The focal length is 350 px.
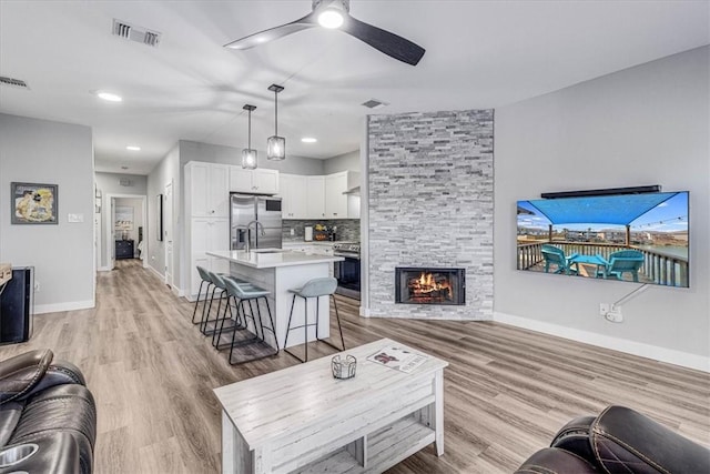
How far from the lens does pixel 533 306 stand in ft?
13.3

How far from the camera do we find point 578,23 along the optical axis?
256cm

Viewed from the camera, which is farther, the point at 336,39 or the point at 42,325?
the point at 42,325

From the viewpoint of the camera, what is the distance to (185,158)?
593 cm

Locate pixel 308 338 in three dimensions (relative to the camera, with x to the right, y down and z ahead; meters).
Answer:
(-0.50, 1.09, 3.73)

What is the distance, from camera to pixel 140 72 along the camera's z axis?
330 cm

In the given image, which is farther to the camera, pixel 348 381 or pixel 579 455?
pixel 348 381

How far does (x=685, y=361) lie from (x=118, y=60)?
561 cm

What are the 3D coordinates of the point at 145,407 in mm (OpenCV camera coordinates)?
(-1438, 1175, 2381)

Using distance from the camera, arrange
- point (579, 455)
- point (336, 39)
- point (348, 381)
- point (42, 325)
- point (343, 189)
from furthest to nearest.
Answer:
point (343, 189) → point (42, 325) → point (336, 39) → point (348, 381) → point (579, 455)

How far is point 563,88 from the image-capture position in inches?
147

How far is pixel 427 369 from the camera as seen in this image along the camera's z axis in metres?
1.84

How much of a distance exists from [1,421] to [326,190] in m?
6.09

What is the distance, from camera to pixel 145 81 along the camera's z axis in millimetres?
3500

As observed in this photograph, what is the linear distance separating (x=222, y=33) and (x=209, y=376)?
8.95 ft

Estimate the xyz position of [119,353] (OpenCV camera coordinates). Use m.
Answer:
(-2.28, 1.13, 3.35)

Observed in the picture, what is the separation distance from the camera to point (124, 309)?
5.06 metres

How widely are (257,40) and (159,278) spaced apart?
7.26m

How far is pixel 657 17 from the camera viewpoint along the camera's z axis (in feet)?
8.12

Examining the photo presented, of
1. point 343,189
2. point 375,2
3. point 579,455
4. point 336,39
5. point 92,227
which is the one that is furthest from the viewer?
point 343,189

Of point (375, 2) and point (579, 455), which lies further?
point (375, 2)

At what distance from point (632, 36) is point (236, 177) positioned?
5.42 m

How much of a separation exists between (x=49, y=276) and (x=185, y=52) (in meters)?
4.01
